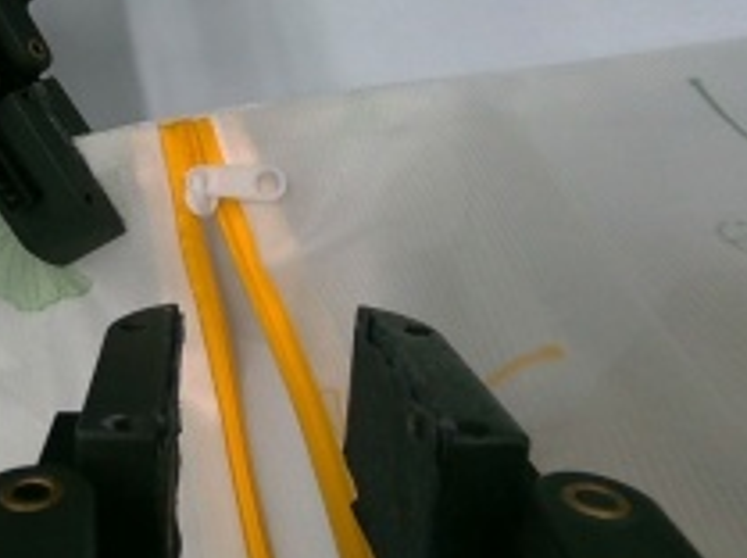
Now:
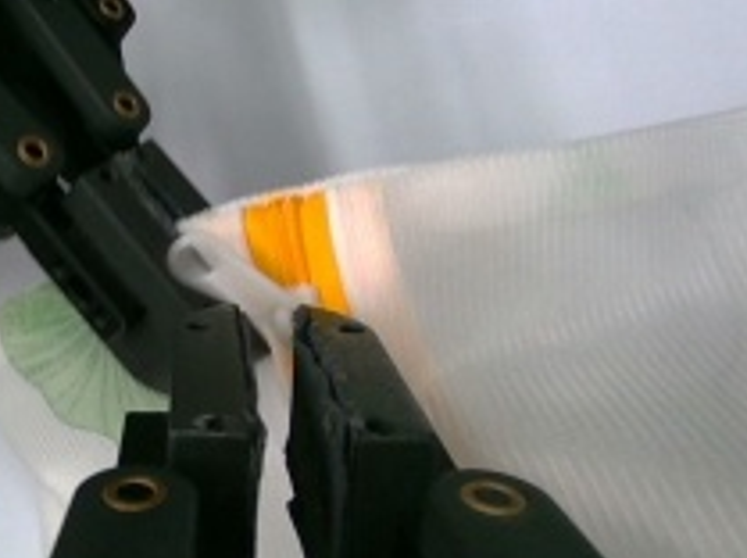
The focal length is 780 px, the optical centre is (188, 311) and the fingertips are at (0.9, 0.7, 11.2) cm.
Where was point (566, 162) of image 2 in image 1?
[371, 103]
